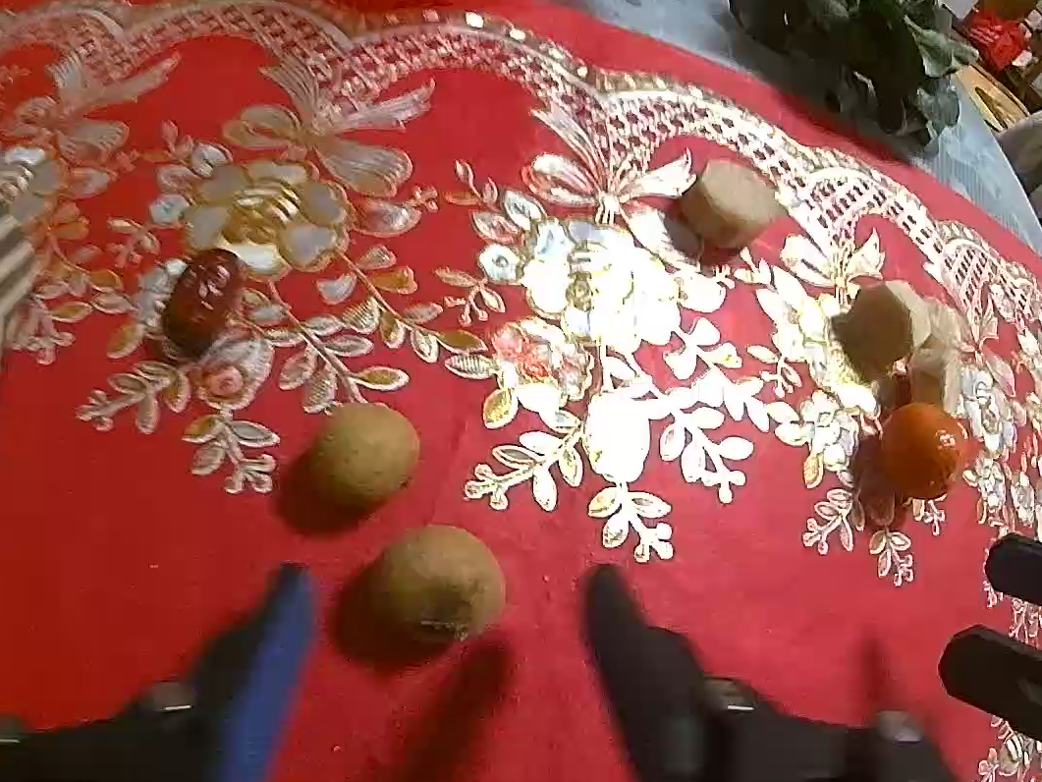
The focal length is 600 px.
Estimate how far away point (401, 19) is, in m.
0.222
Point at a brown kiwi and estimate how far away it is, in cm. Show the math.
Location: (436, 585)
Endpoints: (387, 620), (490, 551)
Span in the image = sqrt((490 - 387)**2 + (620 - 551)**2) = 124 px
Real span ~ 2.7 cm
Depth = focal length * real span / span in the image = 600 * 2.7 / 124 = 13.1 cm
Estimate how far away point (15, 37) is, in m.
0.198
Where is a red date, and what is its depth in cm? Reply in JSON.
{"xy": [203, 302], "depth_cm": 14.6}
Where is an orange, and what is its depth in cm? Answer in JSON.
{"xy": [922, 449], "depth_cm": 15.3}
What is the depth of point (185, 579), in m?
0.134
